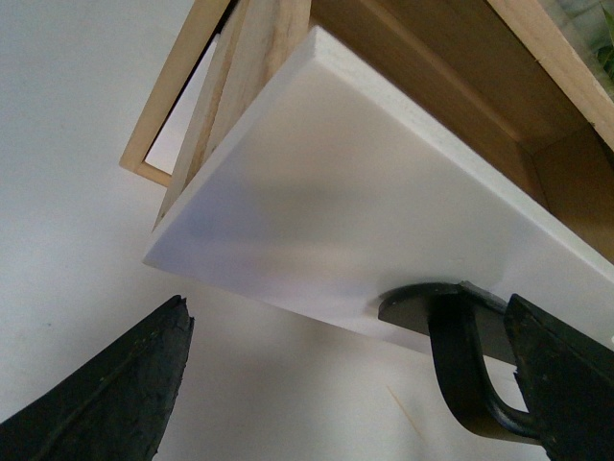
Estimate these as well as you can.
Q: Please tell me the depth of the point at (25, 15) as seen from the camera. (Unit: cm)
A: Maybe 25.3 cm.
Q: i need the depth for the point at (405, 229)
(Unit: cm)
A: Roughly 8.3 cm from the viewpoint.
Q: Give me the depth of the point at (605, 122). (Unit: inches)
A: I'd say 6.7 in.
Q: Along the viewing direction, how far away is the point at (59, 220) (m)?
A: It's roughly 0.207 m from the lens.
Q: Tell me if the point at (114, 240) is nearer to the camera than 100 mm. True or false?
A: False.
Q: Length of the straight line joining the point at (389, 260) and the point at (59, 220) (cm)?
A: They're about 19.2 cm apart.
